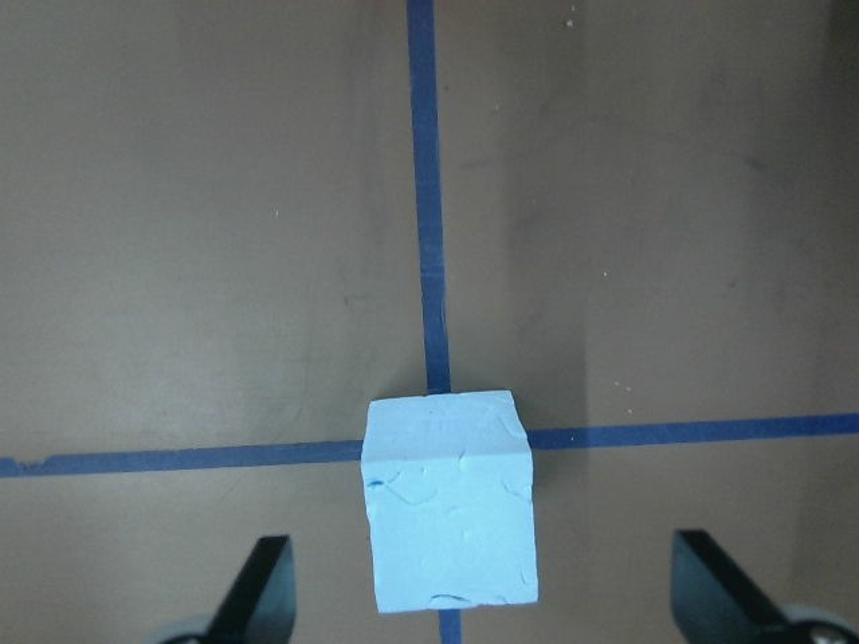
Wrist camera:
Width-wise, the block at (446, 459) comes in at 6 cm.
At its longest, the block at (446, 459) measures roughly 8 cm.
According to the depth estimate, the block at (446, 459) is 21 cm from the camera.
